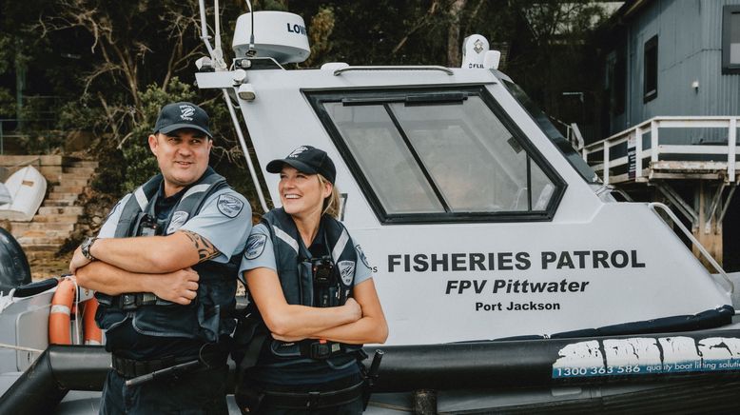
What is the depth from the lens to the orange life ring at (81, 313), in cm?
308.0
